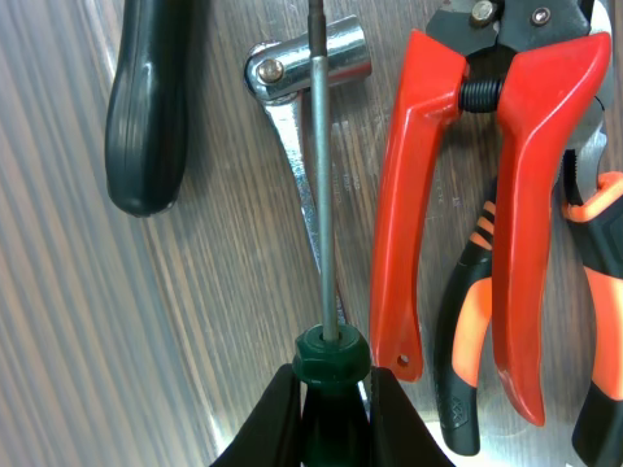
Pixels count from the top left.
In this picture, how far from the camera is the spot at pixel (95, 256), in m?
Approximately 0.153m.

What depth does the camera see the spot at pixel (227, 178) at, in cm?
Approximately 14.2cm.

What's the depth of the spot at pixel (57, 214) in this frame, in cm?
Approximately 15.1cm.

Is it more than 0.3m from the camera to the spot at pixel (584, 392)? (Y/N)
N.

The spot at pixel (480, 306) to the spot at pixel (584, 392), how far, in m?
Approximately 0.064m.

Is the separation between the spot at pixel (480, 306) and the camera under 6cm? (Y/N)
N.

